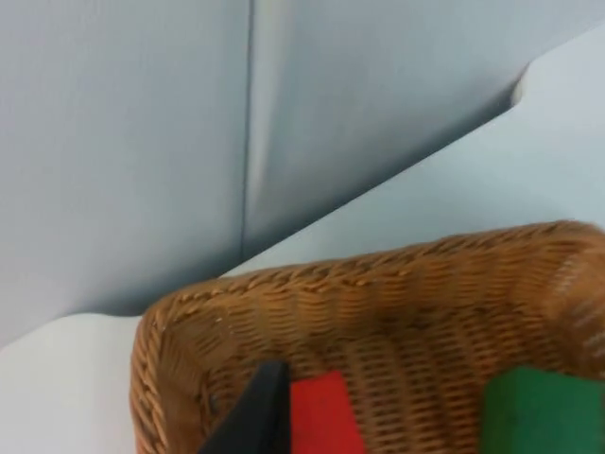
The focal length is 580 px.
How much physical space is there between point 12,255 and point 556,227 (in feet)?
0.965

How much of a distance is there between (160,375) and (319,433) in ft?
0.270

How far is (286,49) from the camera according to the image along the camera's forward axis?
27.4cm

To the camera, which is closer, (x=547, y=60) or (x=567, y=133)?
(x=567, y=133)

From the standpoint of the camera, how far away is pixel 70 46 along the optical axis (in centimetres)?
19.9

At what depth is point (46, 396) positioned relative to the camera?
33.3 centimetres

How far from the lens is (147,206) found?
1.016 feet

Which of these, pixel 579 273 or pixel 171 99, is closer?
pixel 171 99

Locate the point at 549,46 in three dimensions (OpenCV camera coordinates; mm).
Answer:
(206, -162, 496)

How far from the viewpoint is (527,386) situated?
1.004 feet

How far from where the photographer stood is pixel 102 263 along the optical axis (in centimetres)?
32.9

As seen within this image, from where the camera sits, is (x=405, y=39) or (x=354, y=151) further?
(x=354, y=151)

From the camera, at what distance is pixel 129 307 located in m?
0.395

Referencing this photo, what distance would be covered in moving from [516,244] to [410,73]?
128 mm

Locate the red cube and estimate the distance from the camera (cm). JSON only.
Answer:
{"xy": [321, 416], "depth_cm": 28.6}

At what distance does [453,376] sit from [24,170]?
26.2 cm

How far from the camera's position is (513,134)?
461 millimetres

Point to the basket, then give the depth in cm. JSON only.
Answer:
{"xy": [378, 285], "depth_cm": 33.0}

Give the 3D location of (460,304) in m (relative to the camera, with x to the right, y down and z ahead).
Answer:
(0.098, 0.042, 0.367)

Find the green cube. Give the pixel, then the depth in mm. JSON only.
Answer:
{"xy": [544, 411], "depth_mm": 301}
